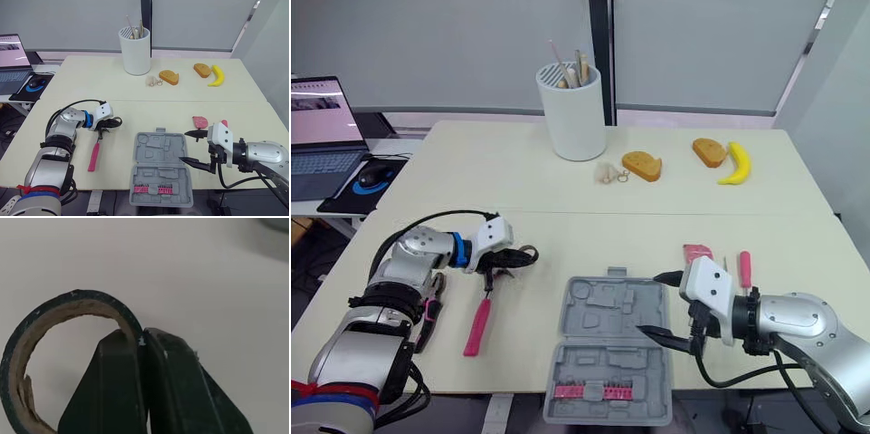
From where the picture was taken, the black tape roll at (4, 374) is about 8.4 cm away.
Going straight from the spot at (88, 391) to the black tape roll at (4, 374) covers 2.6 cm.
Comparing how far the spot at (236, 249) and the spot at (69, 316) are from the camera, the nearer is the spot at (69, 316).
